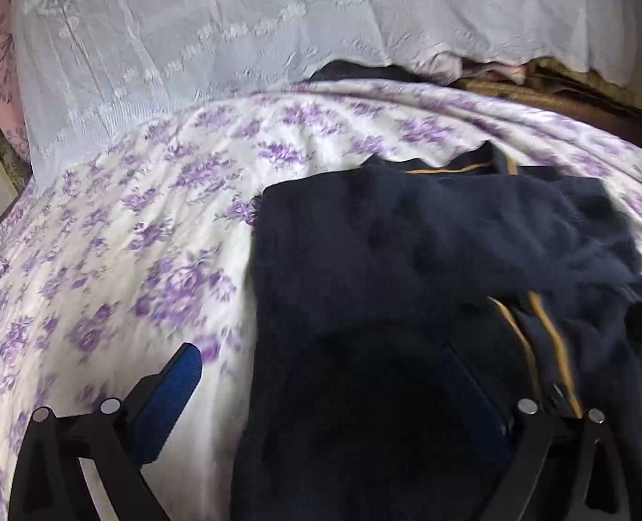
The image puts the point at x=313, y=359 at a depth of 130 mm.
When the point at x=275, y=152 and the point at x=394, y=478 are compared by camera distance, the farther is the point at x=275, y=152.
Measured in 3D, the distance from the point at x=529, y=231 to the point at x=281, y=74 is 539 mm.
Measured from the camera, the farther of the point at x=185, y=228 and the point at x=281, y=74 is the point at x=281, y=74.
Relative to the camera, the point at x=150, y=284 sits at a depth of 173 mm.
